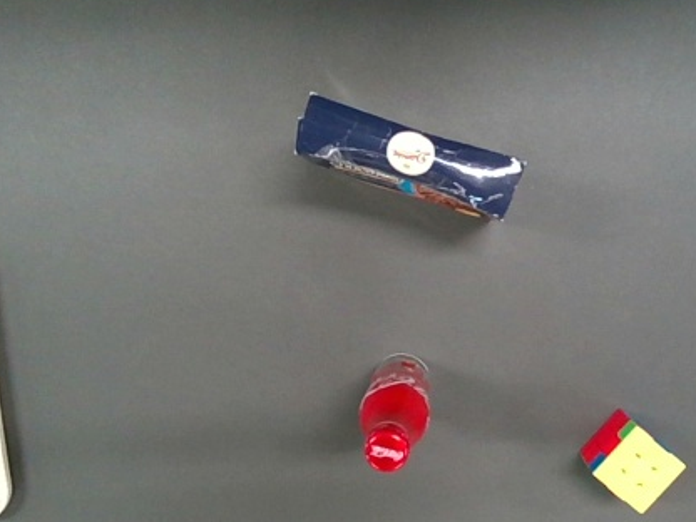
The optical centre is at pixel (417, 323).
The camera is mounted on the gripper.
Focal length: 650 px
Prompt: In the camera's frame, with x right, y down, z forward, what is the (x, y, z) position of the bottle in inches?
Response: (-0.6, 2.5, 17.2)

